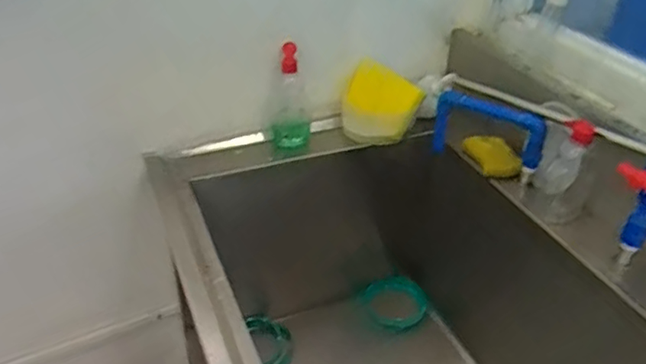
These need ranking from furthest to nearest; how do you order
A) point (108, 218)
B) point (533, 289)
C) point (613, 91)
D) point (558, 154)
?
point (533, 289), point (108, 218), point (613, 91), point (558, 154)

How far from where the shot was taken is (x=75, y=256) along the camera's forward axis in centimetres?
107.8

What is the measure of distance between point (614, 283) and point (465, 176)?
42.4 cm

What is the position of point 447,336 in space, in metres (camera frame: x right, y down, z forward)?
(0.244, 0.304, 1.128)

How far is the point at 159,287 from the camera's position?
111.4 cm

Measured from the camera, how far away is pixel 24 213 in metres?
0.941

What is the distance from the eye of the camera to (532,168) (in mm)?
909

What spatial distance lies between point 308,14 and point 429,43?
47.1 cm

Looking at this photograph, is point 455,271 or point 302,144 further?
point 455,271

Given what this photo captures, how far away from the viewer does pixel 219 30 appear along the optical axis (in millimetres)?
741

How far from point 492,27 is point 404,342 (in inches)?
24.86

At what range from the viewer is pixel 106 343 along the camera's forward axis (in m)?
1.105

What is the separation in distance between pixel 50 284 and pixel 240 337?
2.110 feet

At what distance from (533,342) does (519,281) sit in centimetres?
15.0

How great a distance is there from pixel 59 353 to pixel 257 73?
62.7cm

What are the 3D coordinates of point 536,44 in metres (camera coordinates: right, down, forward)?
(0.369, -0.237, 0.994)

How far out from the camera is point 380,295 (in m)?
1.217

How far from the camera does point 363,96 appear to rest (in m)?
1.034

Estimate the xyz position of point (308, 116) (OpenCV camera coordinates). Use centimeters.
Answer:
(-2.7, -11.8, 103.6)

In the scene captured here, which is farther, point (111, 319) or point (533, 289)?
point (533, 289)

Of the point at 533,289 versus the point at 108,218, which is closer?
the point at 108,218

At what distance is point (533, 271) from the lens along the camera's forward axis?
4.055 feet

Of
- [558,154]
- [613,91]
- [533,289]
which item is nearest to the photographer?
[558,154]
